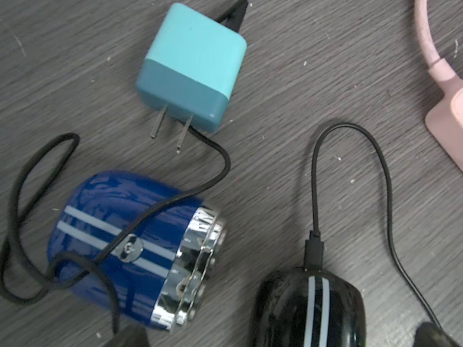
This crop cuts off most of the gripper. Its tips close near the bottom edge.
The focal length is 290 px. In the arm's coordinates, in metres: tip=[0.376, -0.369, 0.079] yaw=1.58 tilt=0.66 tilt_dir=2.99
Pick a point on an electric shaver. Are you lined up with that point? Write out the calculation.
Electric shaver: at (305, 345)
Spot straight below the gripper: (266, 314)
Error right in the image ≈ 0.016 m
Error up in the image ≈ -0.010 m
Image right, in the arm's axes = (cos(yaw), sin(yaw)) = (cos(1.58), sin(1.58)) = (-0.009, 1.000)
Image up, in the arm's axes = (-sin(yaw), cos(yaw)) = (-1.000, -0.009)
Move = error right * image right + error up * image up = 0.016 * (-0.009, 1.000) + (-0.010) * (-1.000, -0.009) = (0.010, 0.016) m
New position = tip + move = (0.376, -0.369) + (0.010, 0.016) = (0.386, -0.353) m
Distance to move = sqrt(0.010^2 + 0.016^2) = 0.019 m
Lined up (within 0.02 m)? 0.019 < 0.02, so yes
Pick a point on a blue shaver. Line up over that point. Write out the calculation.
Blue shaver: at (141, 245)
Spot straight below the gripper: (266, 314)
Error right in the image ≈ -0.052 m
Error up in the image ≈ 0.028 m
Image right, in the arm's axes = (cos(yaw), sin(yaw)) = (cos(1.58), sin(1.58)) = (-0.009, 1.000)
Image up, in the arm's axes = (-sin(yaw), cos(yaw)) = (-1.000, -0.009)
Move = error right * image right + error up * image up = -0.052 * (-0.009, 1.000) + 0.028 * (-1.000, -0.009) = (-0.028, -0.052) m
New position = tip + move = (0.376, -0.369) + (-0.028, -0.052) = (0.348, -0.421) m
Distance to move = sqrt((-0.028)^2 + (-0.052)^2) = 0.059 m
Lined up to begin with (within 0.02 m)? 0.059 >= 0.02, so no
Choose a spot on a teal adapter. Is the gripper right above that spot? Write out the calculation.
Teal adapter: at (188, 71)
Spot straight below the gripper: (266, 314)
Error right in the image ≈ -0.036 m
Error up in the image ≈ 0.101 m
Image right, in the arm's axes = (cos(yaw), sin(yaw)) = (cos(1.58), sin(1.58)) = (-0.009, 1.000)
Image up, in the arm's axes = (-sin(yaw), cos(yaw)) = (-1.000, -0.009)
Move = error right * image right + error up * image up = -0.036 * (-0.009, 1.000) + 0.101 * (-1.000, -0.009) = (-0.101, -0.037) m
New position = tip + move = (0.376, -0.369) + (-0.101, -0.037) = (0.275, -0.406) m
Distance to move = sqrt((-0.101)^2 + (-0.037)^2) = 0.108 m
Lined up (within 0.02 m)? 0.108 >= 0.02, so no
